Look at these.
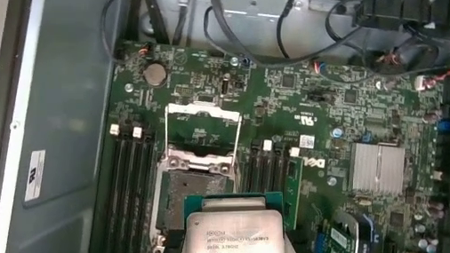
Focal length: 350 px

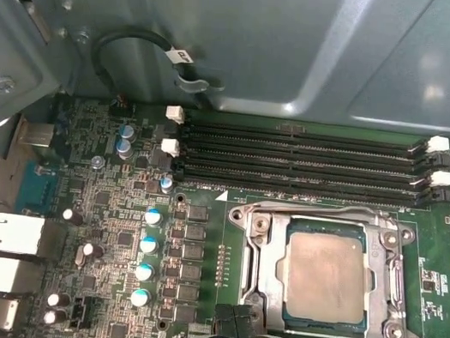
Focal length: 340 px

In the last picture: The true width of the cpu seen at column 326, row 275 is 4.4 centimeters.
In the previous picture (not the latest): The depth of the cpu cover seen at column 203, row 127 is 32.4 centimeters.
